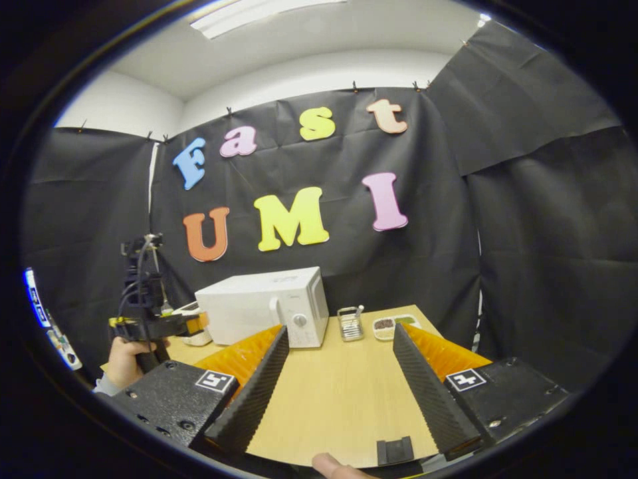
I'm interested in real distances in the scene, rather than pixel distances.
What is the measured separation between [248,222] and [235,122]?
0.74 m

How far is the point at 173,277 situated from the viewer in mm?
987

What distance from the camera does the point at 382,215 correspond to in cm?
93.2

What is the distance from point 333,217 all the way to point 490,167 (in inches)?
30.07

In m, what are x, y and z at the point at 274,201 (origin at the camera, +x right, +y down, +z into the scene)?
(-0.224, -0.211, 1.029)

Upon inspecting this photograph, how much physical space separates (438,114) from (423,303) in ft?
3.83

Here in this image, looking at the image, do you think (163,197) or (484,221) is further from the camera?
(163,197)

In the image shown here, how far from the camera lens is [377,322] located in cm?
73.3

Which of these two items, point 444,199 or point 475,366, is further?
point 444,199

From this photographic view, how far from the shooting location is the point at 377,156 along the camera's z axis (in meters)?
0.94

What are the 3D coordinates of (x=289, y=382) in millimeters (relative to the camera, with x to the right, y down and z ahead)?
(-86, 423, 438)

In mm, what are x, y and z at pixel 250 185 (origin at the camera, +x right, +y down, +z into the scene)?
(-360, -318, 1038)

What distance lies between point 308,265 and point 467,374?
0.94 meters

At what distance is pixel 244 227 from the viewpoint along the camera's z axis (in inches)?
40.87

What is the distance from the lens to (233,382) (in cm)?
6.9

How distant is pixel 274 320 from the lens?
1.955 feet

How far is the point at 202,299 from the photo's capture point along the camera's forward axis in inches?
25.91

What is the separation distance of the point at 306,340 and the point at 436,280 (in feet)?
2.23

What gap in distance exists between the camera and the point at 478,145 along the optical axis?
644 millimetres

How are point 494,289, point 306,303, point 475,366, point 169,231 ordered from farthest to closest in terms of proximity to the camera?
point 169,231, point 494,289, point 306,303, point 475,366

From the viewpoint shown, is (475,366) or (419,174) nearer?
(475,366)

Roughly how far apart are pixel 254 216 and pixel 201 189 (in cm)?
38.4

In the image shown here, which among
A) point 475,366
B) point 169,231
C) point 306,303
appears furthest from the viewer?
point 169,231
